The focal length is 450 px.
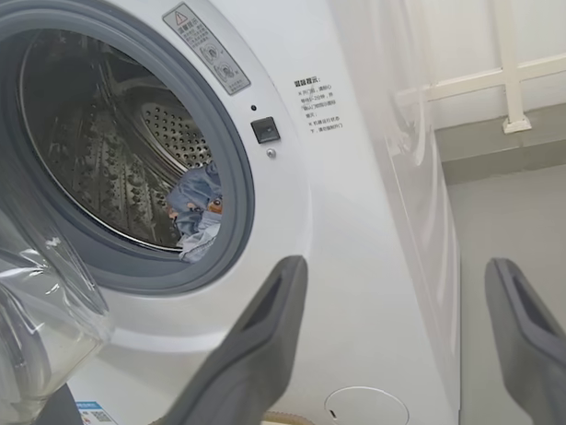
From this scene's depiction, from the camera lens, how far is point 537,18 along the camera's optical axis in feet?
3.664

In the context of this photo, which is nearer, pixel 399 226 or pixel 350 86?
pixel 350 86

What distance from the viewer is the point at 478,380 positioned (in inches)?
25.18

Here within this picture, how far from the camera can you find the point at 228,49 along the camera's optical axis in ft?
1.339

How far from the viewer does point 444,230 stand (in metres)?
0.725

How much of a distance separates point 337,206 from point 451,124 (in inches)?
42.30

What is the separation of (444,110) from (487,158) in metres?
0.251

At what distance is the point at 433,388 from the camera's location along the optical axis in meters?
0.516

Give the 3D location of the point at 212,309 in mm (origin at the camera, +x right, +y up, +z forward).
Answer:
(-86, -120, 583)

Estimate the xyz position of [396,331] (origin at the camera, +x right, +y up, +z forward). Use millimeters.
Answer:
(124, -134, 485)

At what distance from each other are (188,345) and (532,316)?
22.83 inches

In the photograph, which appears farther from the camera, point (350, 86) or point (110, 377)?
point (110, 377)

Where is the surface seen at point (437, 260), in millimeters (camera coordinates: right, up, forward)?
(208, -65, 585)

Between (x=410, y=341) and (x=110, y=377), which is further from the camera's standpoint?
(x=110, y=377)

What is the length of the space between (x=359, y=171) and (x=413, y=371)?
0.266 metres

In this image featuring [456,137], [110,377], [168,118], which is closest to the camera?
[110,377]

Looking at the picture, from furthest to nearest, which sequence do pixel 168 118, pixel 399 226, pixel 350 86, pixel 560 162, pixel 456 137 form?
pixel 456 137 → pixel 560 162 → pixel 168 118 → pixel 399 226 → pixel 350 86

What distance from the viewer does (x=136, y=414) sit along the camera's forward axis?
0.728 meters

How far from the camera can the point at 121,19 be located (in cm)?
42.9

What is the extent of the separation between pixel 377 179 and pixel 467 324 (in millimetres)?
481

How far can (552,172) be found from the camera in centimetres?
106.9

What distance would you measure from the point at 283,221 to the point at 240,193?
52 mm

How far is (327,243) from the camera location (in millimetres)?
454
